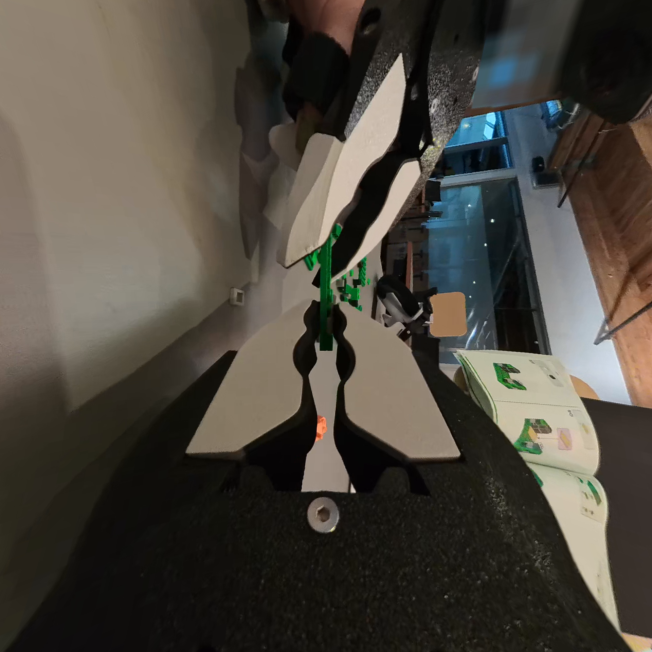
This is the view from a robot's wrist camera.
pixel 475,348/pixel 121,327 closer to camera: Pixel 121,327.
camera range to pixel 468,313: 4274 mm.
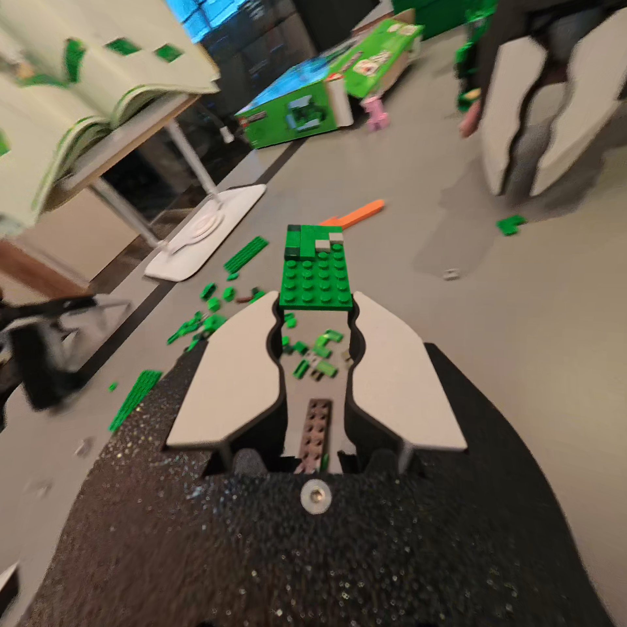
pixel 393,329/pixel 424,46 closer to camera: Pixel 393,329.
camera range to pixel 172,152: 3118 mm.
